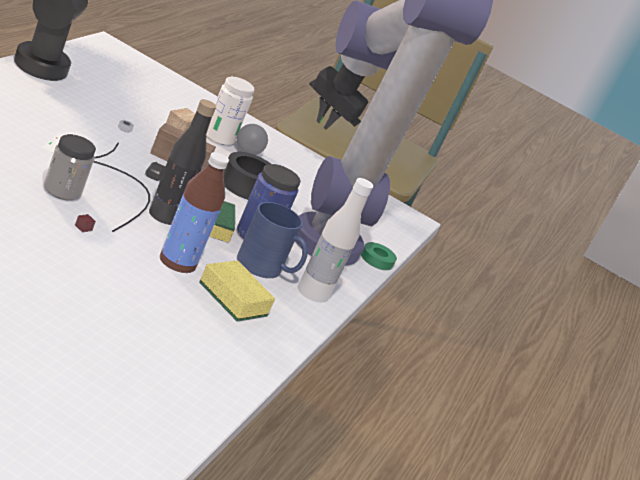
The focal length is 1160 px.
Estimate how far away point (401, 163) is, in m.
3.465
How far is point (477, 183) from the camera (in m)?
4.891
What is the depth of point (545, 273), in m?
4.377
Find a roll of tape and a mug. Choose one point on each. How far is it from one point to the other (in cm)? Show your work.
Roll of tape: at (379, 256), depth ≈ 223.2 cm
Mug: at (271, 241), depth ≈ 199.1 cm
Gap across the image ≈ 20.0 cm
Depth gap = 223.2 - 199.1 = 24.1 cm
Straight-line distance = sqrt(gap across the image^2 + depth gap^2) = sqrt(20.0^2 + 24.1^2) = 31.3 cm
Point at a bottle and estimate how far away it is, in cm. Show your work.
Pixel: (182, 164)
Edges: (162, 222), (208, 101)
Size in pixels = sqrt((208 - 162)^2 + (222 - 101)^2) = 129 px
Actual size ≈ 23.7 cm
Depth = focal length * actual size / size in pixels = 1160 * 23.7 / 129 = 213.1 cm
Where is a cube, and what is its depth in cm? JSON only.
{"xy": [85, 223], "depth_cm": 191.0}
